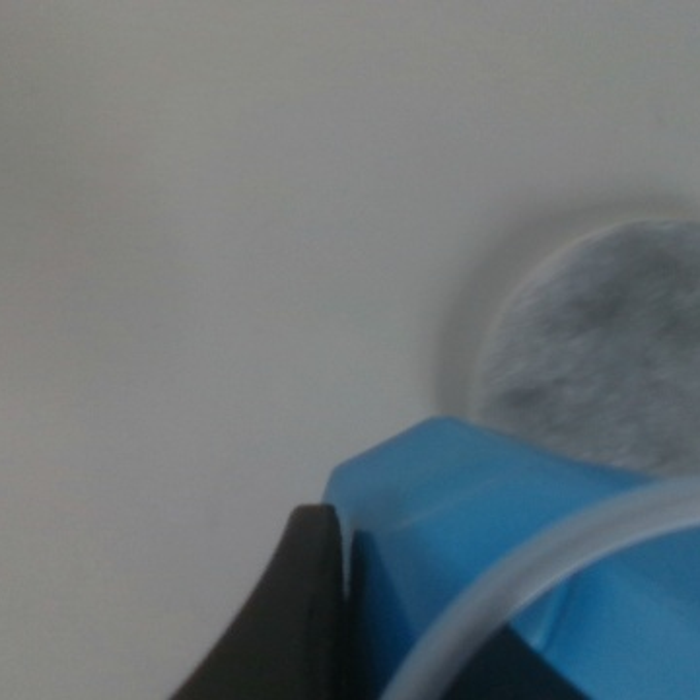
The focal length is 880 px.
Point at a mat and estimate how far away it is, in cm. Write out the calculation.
Pixel: (642, 345)
Endpoints: (629, 467), (672, 220)
Span in pixels = √((672 - 629)² + (467 - 220)²) = 251 px
Actual span ≈ 6.0 cm
Depth = focal length · actual span / span in pixels = 880 · 6.0 / 251 = 21.0 cm
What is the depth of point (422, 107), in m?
0.205
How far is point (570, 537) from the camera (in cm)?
16.9
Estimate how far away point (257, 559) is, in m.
0.202
